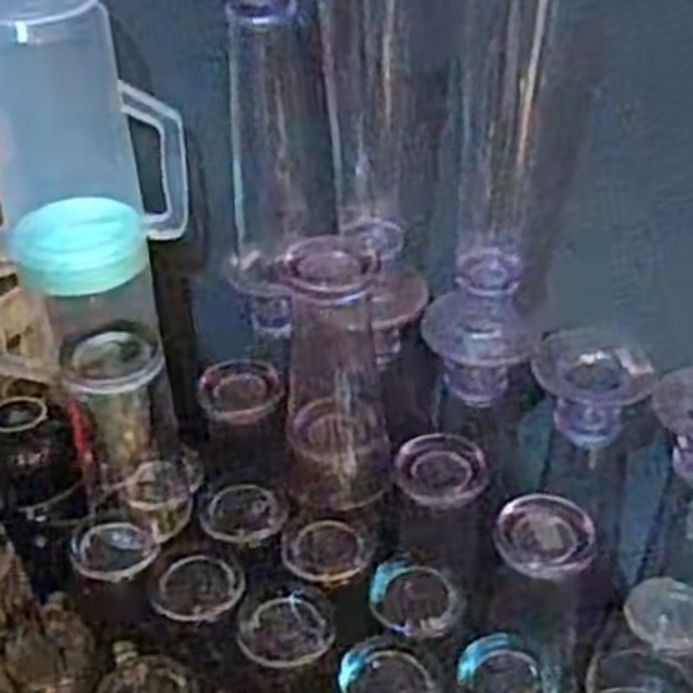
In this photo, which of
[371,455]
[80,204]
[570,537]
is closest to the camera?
[570,537]

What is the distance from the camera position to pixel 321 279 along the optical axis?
2.100 ft

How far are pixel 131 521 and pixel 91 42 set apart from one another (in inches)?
13.10

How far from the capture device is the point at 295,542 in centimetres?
67.7

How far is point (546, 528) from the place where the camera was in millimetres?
636

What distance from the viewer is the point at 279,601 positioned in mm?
650

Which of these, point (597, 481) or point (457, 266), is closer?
point (457, 266)

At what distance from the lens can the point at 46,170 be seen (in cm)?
76.8

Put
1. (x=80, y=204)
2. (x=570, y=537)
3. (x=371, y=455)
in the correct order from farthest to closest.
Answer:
(x=80, y=204) → (x=371, y=455) → (x=570, y=537)

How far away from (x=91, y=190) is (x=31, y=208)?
0.153ft

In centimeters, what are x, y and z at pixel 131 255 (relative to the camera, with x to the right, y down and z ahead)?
(-16.9, -7.1, 81.2)

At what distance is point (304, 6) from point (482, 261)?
7.52 inches

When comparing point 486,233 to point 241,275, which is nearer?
point 486,233

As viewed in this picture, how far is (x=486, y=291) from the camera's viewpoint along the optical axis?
669 mm

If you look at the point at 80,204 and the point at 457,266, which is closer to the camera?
the point at 457,266

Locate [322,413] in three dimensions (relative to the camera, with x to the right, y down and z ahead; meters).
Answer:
(-0.016, 0.046, 0.712)

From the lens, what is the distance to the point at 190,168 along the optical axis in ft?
2.565

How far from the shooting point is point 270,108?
0.679m

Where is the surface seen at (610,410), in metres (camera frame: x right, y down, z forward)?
(0.171, 0.041, 0.673)

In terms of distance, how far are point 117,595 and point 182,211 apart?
291mm

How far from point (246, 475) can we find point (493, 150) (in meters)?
0.284

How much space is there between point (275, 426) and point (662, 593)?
28.0cm

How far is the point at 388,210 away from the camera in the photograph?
0.680m
